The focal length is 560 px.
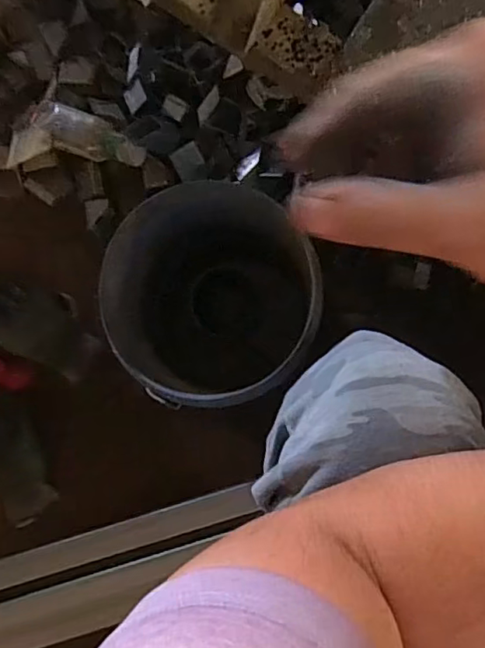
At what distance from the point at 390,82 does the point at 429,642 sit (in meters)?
0.245

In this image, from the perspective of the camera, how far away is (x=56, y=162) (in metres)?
0.899

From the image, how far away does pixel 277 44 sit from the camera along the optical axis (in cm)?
46.2

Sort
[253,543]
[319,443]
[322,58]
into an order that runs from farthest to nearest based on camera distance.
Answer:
[322,58] > [319,443] > [253,543]

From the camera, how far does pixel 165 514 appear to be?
81.8 centimetres

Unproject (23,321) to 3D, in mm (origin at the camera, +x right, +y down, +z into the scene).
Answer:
(-324, -4, 825)

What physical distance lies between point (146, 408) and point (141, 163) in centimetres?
36.9

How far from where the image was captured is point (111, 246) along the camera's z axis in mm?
678

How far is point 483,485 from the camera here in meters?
0.282

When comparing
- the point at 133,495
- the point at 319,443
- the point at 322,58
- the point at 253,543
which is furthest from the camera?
the point at 133,495

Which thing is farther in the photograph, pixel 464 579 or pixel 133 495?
pixel 133 495

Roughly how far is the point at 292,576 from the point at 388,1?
1.435 ft

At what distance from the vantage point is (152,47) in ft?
2.795

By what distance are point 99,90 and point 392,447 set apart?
756 mm

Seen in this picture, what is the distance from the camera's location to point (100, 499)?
0.833 m

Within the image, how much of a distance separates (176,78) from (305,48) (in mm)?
435

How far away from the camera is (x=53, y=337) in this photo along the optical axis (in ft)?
2.733

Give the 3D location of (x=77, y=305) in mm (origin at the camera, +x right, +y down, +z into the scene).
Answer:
(-252, -29, 850)

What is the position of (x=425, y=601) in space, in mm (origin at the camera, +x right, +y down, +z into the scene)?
(85, 129, 259)

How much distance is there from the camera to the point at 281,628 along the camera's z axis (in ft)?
0.676

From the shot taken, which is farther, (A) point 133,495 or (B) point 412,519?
(A) point 133,495

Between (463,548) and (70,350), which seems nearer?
(463,548)

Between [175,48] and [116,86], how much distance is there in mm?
108
